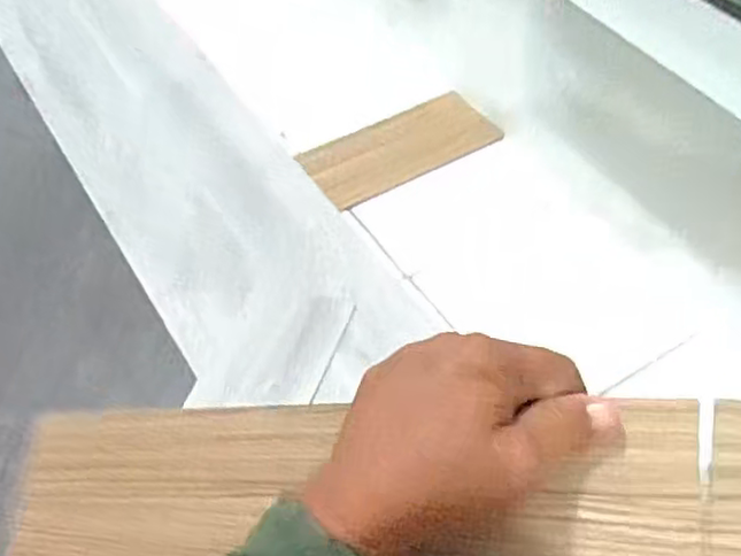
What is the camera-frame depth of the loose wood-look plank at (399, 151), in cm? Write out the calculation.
Edge pixels: (317, 185), (484, 115)
Actual size across the view ≈ 29.1 cm
Size in pixels = √((484 - 317)² + (185 - 115)²) = 181 px
Focal length ≈ 770 px
Depth = focal length × actual size / size in pixels = 770 × 29.1 / 181 = 123.8 cm
